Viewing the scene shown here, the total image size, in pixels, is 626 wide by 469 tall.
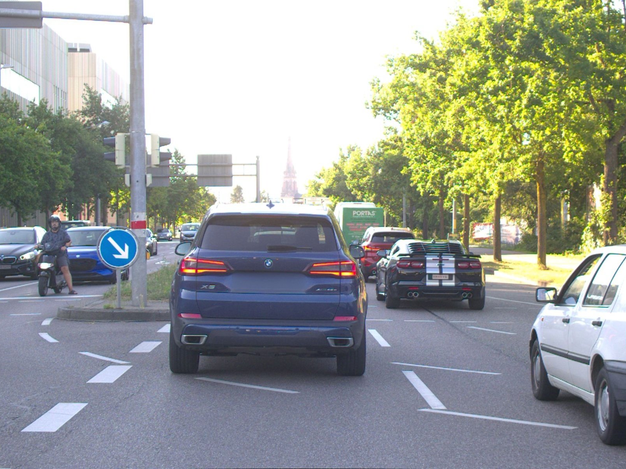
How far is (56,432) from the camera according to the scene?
9.86 meters

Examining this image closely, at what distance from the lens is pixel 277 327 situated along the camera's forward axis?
1222cm

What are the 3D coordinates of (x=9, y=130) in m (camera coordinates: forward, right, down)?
(74.50, -16.94, -5.78)

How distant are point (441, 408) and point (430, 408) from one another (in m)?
0.11

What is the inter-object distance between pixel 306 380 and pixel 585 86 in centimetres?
2511

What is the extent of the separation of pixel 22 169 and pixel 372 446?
68.2 m

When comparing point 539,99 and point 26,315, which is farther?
point 539,99

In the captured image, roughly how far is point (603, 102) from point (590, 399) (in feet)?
89.8

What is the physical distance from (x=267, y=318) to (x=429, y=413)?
1912mm

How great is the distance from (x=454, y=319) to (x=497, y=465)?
14.6m

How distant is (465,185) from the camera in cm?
6369

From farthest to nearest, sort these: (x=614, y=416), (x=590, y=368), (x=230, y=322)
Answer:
1. (x=230, y=322)
2. (x=590, y=368)
3. (x=614, y=416)

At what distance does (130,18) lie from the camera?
24407 mm

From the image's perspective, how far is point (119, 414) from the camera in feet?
35.7

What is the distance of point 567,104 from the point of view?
3674cm

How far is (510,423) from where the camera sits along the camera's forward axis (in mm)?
10544

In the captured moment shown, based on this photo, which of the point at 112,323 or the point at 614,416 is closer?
the point at 614,416

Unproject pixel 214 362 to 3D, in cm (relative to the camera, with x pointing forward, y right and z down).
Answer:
(1296, -95, 123)

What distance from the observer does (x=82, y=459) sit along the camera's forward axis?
28.9 ft

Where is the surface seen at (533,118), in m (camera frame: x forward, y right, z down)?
(43.48, 7.12, -3.73)

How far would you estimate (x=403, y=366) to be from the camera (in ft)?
48.7

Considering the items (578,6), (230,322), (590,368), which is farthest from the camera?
(578,6)

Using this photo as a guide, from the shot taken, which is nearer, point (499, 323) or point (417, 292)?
point (499, 323)
